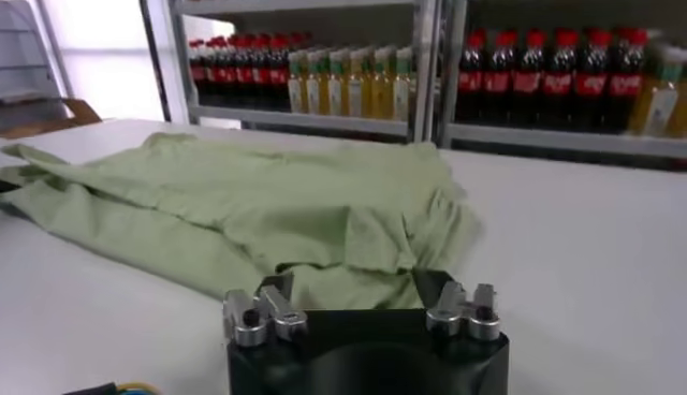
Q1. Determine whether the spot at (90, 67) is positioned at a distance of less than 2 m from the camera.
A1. no

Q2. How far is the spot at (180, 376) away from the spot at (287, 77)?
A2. 1.104 m

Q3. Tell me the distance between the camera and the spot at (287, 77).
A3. 1.186 m

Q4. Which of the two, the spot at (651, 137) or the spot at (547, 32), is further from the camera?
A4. the spot at (547, 32)

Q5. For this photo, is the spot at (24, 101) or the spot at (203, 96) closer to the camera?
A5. the spot at (203, 96)

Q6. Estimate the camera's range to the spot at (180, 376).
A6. 0.217 m

